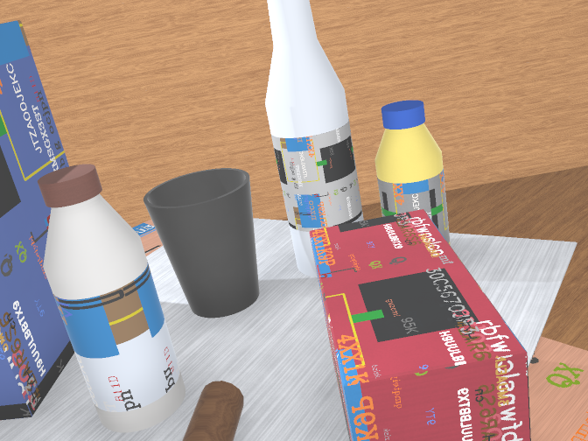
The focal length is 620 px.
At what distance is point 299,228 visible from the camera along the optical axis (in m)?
0.48

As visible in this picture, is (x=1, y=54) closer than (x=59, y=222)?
No

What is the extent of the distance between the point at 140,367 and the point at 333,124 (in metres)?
0.21

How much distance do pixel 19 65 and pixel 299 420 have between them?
0.30 metres

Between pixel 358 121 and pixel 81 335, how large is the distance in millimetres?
2560

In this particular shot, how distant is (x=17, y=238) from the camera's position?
399 millimetres

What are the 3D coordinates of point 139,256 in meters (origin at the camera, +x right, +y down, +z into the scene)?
(-0.085, 0.020, 0.341)

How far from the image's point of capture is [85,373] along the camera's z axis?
35.2 centimetres

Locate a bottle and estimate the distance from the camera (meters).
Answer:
(108, 304), 0.329 meters

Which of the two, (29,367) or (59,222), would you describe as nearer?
(59,222)

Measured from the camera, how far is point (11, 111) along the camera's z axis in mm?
413

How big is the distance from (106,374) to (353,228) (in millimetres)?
158

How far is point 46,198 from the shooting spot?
0.32 metres

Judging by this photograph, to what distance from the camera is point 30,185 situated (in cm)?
42.3

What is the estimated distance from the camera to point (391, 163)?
44.2 cm

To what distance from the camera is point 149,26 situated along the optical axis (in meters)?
2.63

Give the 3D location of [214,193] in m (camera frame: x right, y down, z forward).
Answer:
(-0.062, -0.021, 0.489)

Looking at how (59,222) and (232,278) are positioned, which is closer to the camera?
(59,222)
